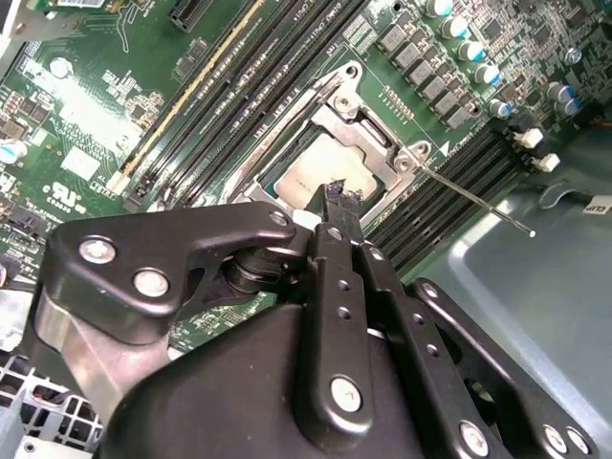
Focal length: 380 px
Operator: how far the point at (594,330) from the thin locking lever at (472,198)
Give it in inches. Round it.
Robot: 3 inches
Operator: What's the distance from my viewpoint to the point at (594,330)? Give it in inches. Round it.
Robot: 6 inches
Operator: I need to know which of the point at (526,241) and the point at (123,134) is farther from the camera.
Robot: The point at (526,241)
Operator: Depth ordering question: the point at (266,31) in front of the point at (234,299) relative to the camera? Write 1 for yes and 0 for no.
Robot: 0
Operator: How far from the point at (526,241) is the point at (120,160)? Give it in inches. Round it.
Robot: 8 inches
